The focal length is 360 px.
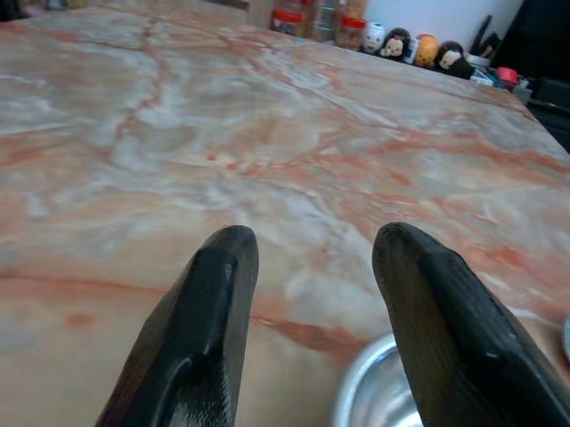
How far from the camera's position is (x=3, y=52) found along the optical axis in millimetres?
456

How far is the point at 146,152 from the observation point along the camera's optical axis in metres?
0.332

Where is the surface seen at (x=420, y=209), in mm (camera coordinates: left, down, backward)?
(-128, -4, -338)

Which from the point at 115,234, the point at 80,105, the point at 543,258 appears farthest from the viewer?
the point at 80,105

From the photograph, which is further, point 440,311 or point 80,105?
point 80,105

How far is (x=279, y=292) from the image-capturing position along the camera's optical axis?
234mm

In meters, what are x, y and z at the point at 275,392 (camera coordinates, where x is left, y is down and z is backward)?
(0.005, 0.092, -0.183)

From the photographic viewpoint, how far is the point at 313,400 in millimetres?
182

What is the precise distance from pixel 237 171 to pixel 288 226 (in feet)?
0.275

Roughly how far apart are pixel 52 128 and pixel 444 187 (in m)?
0.398

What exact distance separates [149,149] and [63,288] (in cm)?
16.7

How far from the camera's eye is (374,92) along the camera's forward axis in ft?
1.932

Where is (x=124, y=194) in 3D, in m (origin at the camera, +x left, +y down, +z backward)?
(0.128, -0.015, -0.281)

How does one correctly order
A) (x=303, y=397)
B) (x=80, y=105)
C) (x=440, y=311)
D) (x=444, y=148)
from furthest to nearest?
(x=444, y=148) > (x=80, y=105) > (x=303, y=397) > (x=440, y=311)

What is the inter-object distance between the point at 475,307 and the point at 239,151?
1.053 ft

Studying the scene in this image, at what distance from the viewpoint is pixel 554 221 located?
0.366 metres

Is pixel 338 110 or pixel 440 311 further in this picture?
pixel 338 110

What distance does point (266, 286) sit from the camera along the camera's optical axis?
23.5cm

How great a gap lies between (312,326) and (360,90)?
1.549 feet

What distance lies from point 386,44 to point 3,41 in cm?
132.7

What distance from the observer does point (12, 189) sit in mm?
264

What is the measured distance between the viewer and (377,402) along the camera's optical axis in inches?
7.07
